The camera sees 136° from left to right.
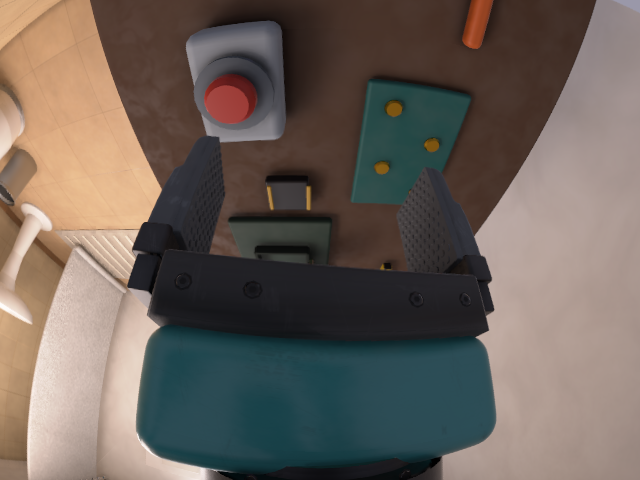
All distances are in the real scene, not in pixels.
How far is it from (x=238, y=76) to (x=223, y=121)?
0.045 meters

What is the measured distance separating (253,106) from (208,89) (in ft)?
0.148

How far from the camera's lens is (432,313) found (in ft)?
0.221

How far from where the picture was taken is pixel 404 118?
287 mm

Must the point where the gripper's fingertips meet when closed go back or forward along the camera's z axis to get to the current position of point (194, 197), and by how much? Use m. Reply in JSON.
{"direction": "back", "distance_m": 0.042}

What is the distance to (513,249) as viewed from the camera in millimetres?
1216

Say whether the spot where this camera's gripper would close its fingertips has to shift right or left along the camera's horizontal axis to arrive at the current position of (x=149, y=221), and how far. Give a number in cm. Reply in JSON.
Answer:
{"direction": "left", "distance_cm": 5.5}

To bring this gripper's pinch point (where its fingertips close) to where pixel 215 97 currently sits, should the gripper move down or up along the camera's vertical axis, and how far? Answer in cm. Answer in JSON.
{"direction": "up", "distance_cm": 9.5}

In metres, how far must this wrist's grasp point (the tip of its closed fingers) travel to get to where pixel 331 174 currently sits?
0.257

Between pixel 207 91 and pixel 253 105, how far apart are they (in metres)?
0.045

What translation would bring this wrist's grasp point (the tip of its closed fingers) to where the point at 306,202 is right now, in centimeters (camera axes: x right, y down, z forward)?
(-2.0, -2.6, 27.3)

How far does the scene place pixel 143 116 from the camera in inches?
10.83

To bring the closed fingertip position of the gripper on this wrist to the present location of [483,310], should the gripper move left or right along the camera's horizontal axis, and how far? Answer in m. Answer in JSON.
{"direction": "right", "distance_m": 0.050}

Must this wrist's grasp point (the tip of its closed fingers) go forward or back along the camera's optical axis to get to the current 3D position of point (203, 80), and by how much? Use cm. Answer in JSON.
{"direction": "forward", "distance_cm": 7.4}

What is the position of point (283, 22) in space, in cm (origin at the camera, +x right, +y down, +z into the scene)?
(-3.6, -21.4, 20.3)

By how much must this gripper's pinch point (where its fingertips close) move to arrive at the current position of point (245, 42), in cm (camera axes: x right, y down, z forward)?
(-6.5, -14.2, 5.6)

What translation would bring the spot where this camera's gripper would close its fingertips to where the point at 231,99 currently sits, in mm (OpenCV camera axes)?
(-77, -93, 77)

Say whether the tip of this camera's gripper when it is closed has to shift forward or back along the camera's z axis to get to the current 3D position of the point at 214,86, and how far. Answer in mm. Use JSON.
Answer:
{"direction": "forward", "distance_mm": 67}

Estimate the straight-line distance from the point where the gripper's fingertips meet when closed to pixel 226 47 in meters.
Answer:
0.173

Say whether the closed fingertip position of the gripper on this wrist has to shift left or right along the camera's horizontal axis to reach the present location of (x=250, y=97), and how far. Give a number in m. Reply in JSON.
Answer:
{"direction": "left", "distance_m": 0.061}
